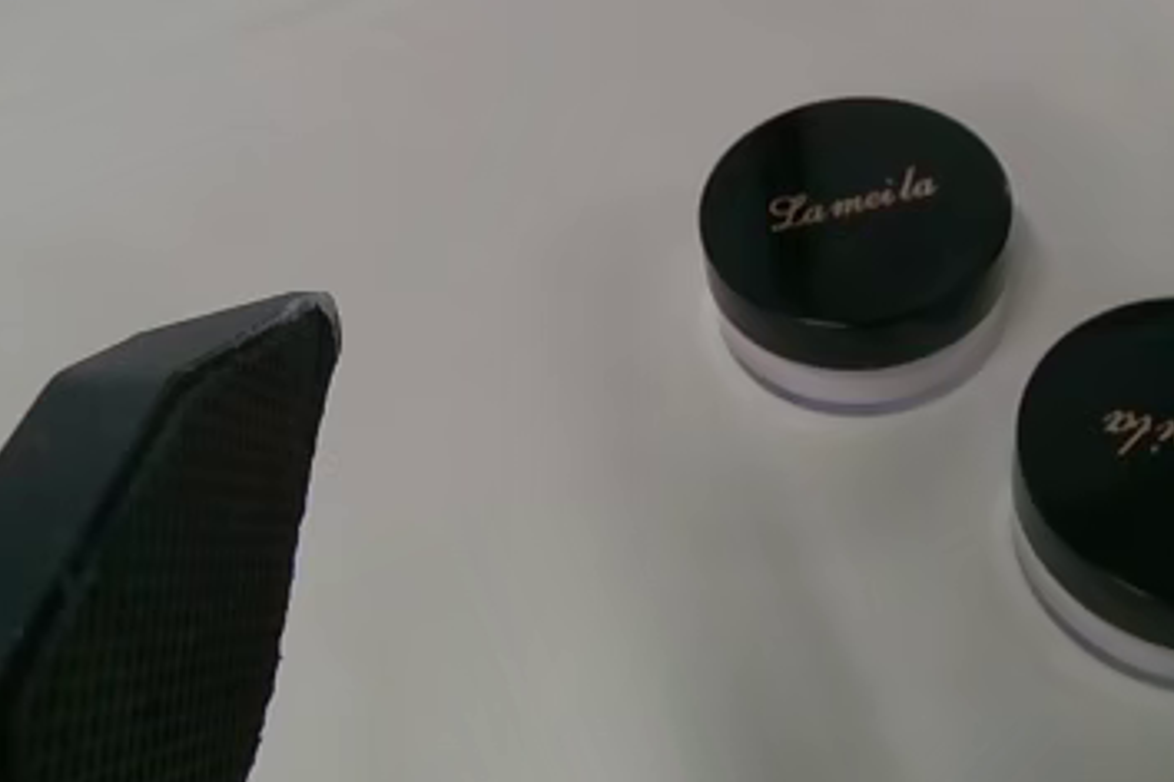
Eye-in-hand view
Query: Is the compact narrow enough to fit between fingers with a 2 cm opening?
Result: No.
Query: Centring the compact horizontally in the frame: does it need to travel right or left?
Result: Left.
